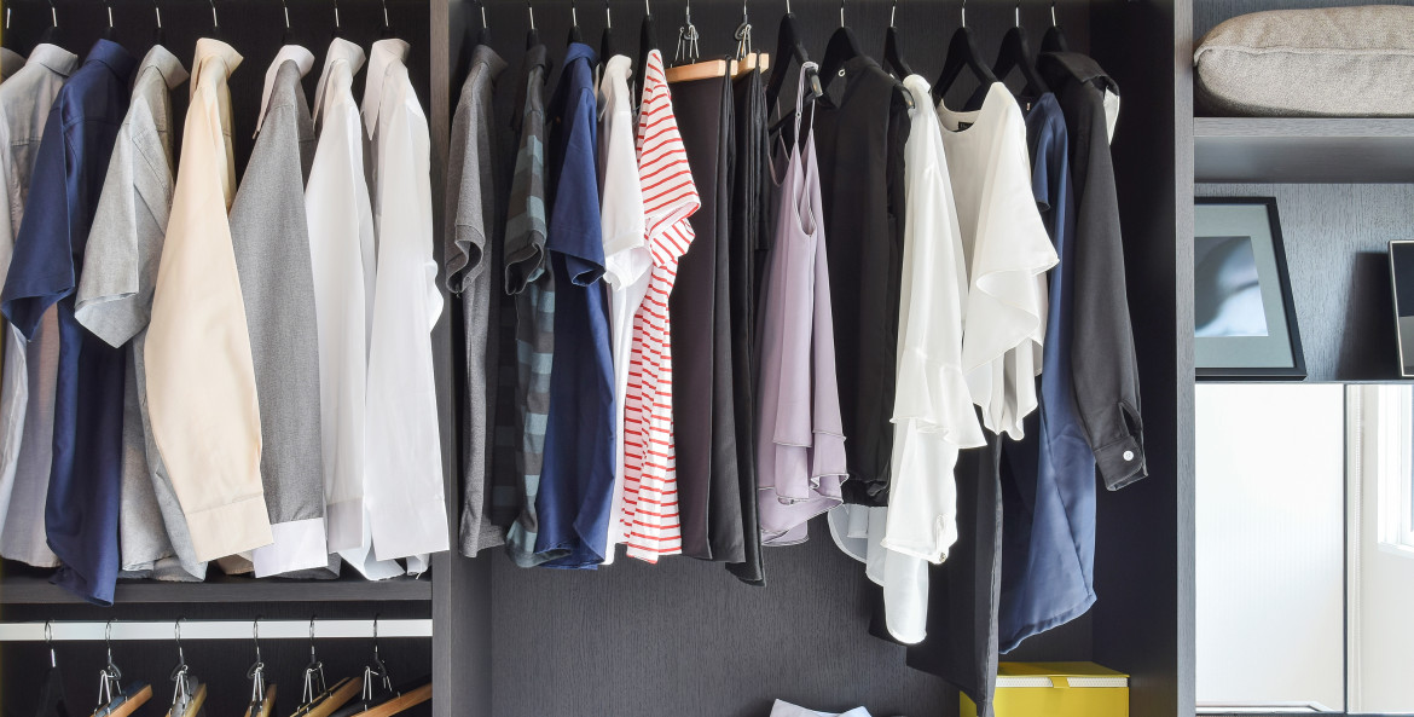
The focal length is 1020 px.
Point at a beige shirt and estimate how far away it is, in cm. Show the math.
Position in the image: (206, 335)
Edges: (197, 42), (214, 556)
Span in the image = √((214 − 197)² + (556 − 42)²) = 514 px
Actual span ≈ 65.8 cm
Distance = focal length × actual span / span in the image = 1020 × 65.8 / 514 = 130.6 cm
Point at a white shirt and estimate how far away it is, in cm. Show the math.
Position in the image: (920, 389)
Edges: (903, 640), (923, 80)
Span in the image = √((923 − 903)² + (640 − 80)²) = 560 px
Actual span ≈ 78.5 cm
Distance = focal length × actual span / span in the image = 1020 × 78.5 / 560 = 143.0 cm
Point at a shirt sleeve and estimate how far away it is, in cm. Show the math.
Position in the image: (404, 342)
Edges: (399, 67), (404, 555)
Span in the image = √((404 − 399)² + (555 − 67)²) = 488 px
Actual span ≈ 66.3 cm
Distance = focal length × actual span / span in the image = 1020 × 66.3 / 488 = 138.6 cm
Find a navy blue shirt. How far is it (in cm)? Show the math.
Position in the image: (1058, 437)
Edges: (1045, 628), (1054, 98)
Span in the image = √((1054 − 1045)² + (628 − 98)²) = 530 px
Actual span ≈ 78.8 cm
Distance = focal length × actual span / span in the image = 1020 × 78.8 / 530 = 151.7 cm
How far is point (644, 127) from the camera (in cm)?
144.6
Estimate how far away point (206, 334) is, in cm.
130.3
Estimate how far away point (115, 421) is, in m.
1.396
